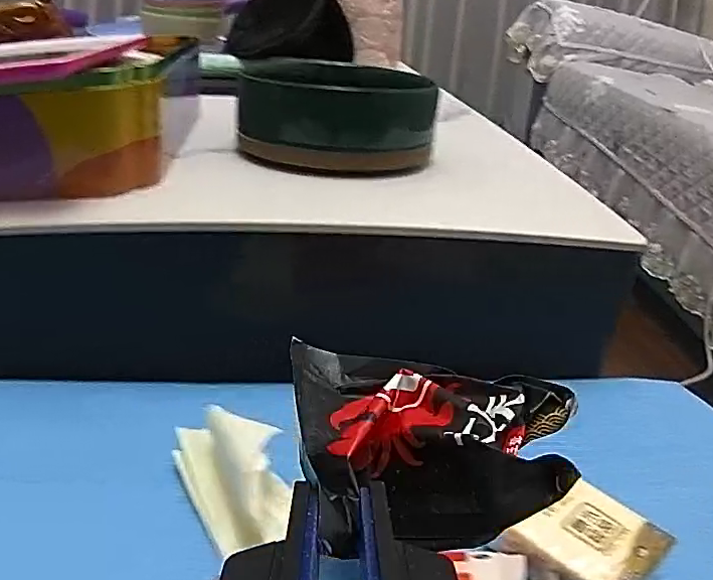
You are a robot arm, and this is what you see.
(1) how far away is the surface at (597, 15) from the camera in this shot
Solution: Close to 155.2 centimeters.
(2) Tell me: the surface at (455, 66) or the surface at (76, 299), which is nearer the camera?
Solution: Closer: the surface at (76, 299)
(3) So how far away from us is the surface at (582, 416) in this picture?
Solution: It's roughly 34.9 centimeters from the lens.
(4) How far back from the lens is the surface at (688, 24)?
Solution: Somewhere near 198.7 centimeters.
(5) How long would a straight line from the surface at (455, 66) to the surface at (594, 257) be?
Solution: Somewhere around 192.2 centimeters.
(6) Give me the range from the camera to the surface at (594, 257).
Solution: Roughly 34.2 centimeters.
